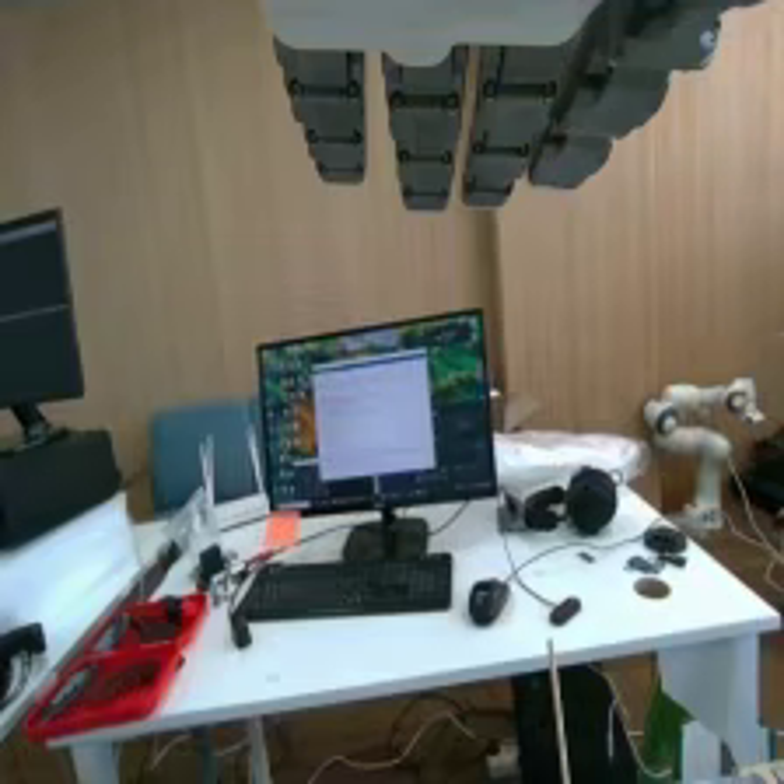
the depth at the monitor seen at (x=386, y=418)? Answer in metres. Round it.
Around 1.13 m.
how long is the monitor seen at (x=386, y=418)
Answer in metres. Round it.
Best guess, 0.54 m.
